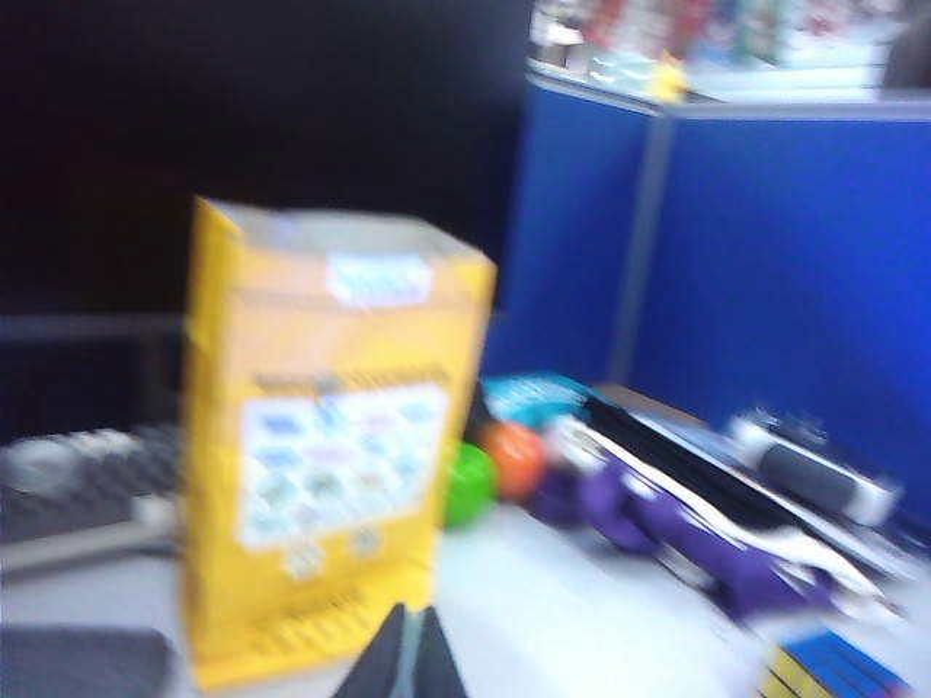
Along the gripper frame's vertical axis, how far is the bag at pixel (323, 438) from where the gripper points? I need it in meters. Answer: 0.137 down
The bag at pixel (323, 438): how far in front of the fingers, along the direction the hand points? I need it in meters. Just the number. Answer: 0.226
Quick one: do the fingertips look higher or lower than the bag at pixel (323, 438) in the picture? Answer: lower
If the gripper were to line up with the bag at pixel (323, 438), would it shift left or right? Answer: left
